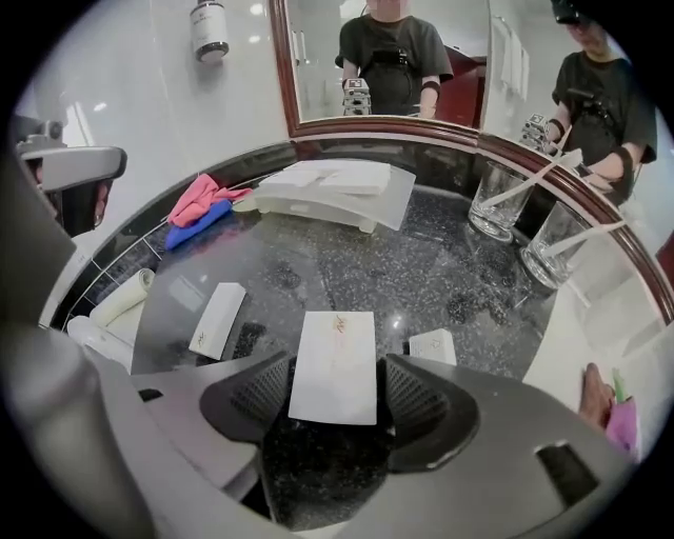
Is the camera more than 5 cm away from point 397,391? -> Yes.
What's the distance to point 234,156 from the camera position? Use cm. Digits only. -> 27.6
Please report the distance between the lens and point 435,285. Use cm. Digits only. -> 14.0
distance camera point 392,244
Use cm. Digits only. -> 18.1
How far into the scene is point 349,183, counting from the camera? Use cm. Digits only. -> 18.3
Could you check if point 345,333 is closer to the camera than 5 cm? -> No.
